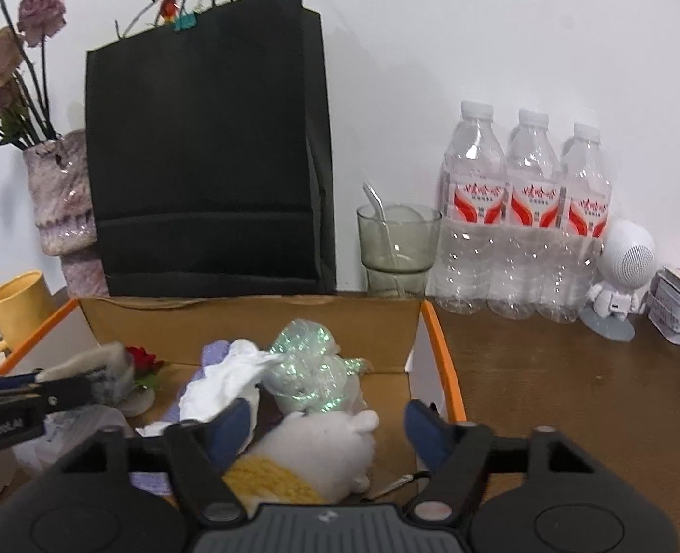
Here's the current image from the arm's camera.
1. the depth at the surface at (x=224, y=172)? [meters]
0.29
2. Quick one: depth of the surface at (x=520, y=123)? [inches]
12
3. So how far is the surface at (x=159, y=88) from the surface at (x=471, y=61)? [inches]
12
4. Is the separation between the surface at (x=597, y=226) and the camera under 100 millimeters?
no
